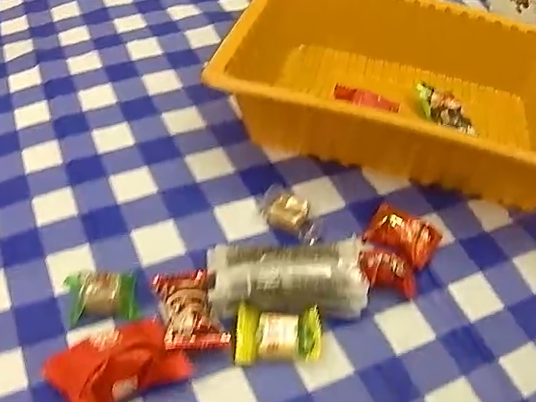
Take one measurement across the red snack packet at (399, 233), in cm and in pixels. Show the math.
Real size ≈ 4.4 cm
Edge pixels: (372, 218), (433, 252)
Apparent size = √((433 - 372)² + (252 - 218)²) = 70 px
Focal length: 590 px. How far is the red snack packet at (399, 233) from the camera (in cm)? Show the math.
Depth = focal length × real size / apparent size = 590 × 4.4 / 70 = 37.1 cm
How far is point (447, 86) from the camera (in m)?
0.495
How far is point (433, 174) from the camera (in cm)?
39.8
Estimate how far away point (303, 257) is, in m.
0.333
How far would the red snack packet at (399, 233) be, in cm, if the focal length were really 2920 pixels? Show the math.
Depth = focal length × real size / apparent size = 2920 × 4.4 / 70 = 183.5 cm
